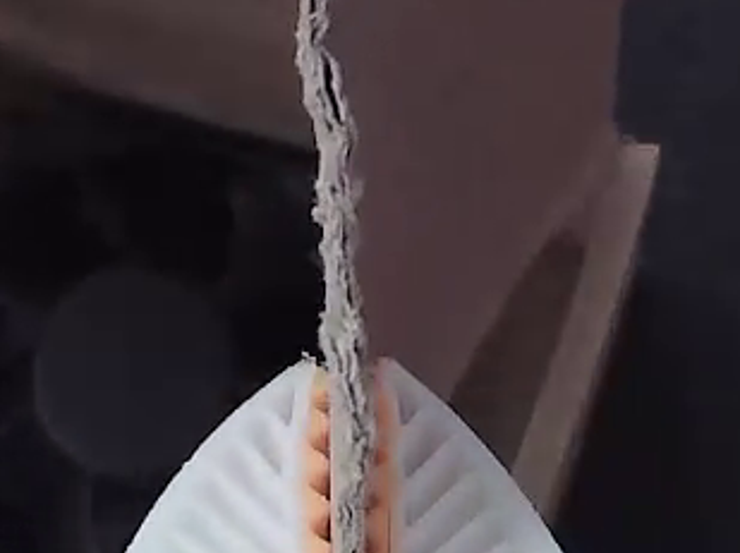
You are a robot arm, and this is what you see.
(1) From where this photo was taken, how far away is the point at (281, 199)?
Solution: 0.265m, roughly.
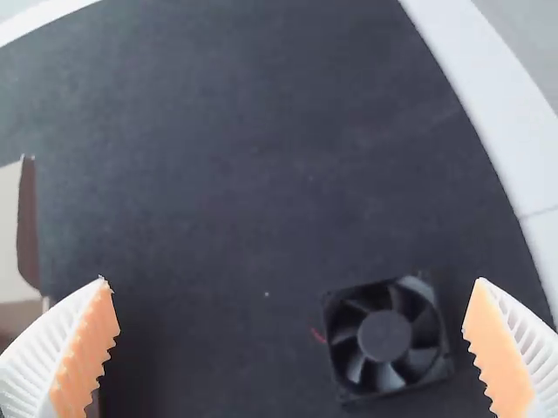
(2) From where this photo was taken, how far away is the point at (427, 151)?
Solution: 0.476m, roughly.
